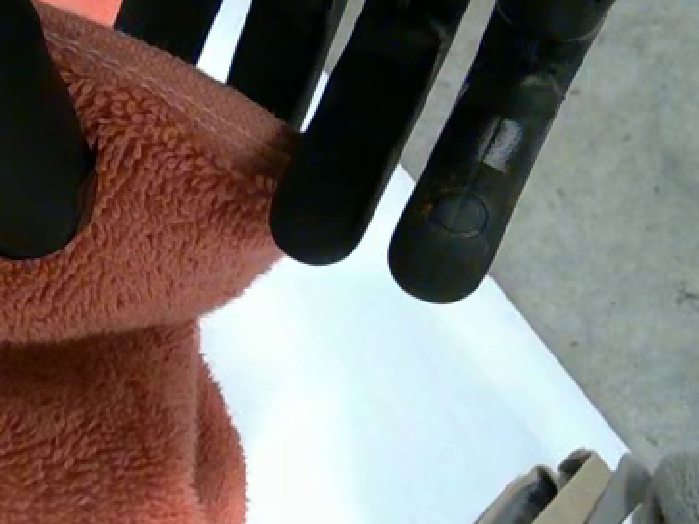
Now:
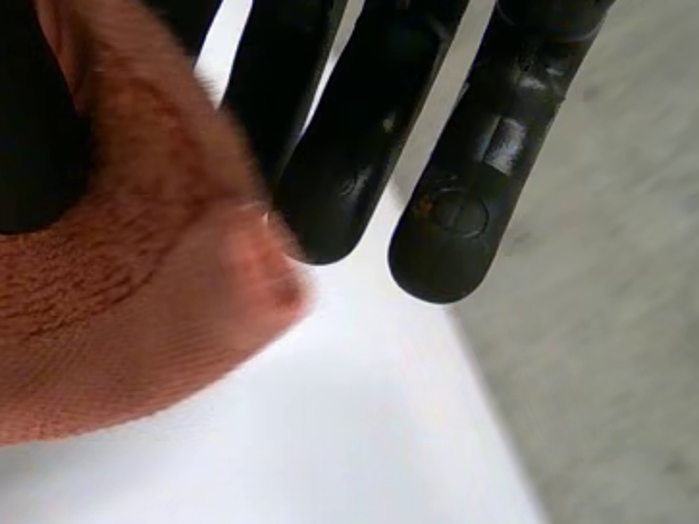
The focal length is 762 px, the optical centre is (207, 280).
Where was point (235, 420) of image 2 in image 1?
[266, 308]
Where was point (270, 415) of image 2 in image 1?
[296, 302]
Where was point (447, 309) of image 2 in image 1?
hidden
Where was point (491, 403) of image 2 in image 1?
[498, 285]
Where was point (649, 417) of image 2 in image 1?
[649, 257]
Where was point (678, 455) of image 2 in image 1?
[684, 285]
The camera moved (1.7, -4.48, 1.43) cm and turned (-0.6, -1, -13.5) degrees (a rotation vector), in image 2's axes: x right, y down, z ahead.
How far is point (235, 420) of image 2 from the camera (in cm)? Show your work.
Match in image 1: (266, 308)
Lens distortion: small
With the camera's turn undone = (266, 308) rotated by (0.6, 1, 13.5) degrees = (272, 315)
Disparity in y = 315 - 420 = -105 px
Pixels from centre = 315 - 280 = 35 px
Depth = (focal length * move down - pixels from centre * move ahead) / disparity = (762 * (-4.48) - 35 * 1.43) / (-105) = (-3413.76 - 50.05) / (-105) = -3463.81 / (-105) = 33.0 cm
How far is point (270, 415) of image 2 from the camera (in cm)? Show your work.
Match in image 1: (296, 302)
Lens distortion: small
With the camera's turn undone = (296, 302) rotated by (0.6, 1, 13.5) degrees = (303, 316)
Disparity in y = 316 - 415 = -99 px
Pixels from centre = 316 - 280 = 36 px
Depth = (focal length * move down - pixels from centre * move ahead) / disparity = (762 * (-4.48) - 36 * 1.43) / (-99) = (-3413.76 - 51.48) / (-99) = -3465.24 / (-99) = 35.0 cm
